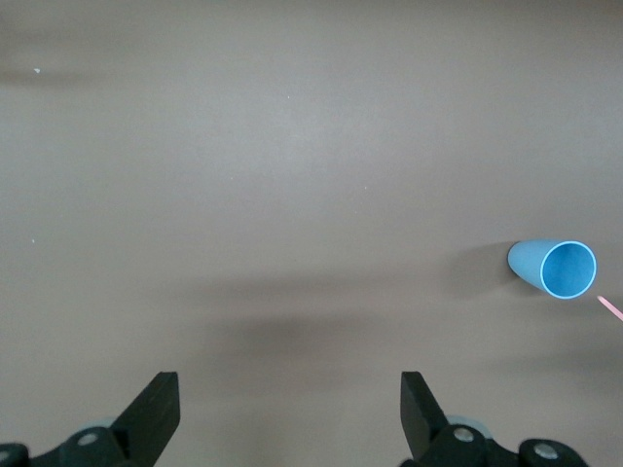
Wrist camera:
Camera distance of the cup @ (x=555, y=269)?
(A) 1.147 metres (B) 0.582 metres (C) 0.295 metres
(B)
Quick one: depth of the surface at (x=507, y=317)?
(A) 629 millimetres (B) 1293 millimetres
(A)
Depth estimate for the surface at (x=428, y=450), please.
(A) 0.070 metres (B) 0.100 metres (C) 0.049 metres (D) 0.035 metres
(B)
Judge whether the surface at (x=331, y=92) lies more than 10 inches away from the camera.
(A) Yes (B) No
(A)
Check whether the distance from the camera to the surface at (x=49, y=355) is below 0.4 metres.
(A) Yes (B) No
(B)
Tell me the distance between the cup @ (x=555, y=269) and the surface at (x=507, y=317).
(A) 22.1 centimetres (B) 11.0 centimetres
(B)
